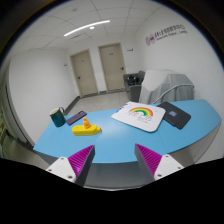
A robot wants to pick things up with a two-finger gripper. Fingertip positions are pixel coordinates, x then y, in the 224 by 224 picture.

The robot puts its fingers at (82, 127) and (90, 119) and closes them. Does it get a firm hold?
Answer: Yes

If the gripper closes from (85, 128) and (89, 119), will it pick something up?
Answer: Yes

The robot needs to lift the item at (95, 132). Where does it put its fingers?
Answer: [[82, 124], [91, 122]]

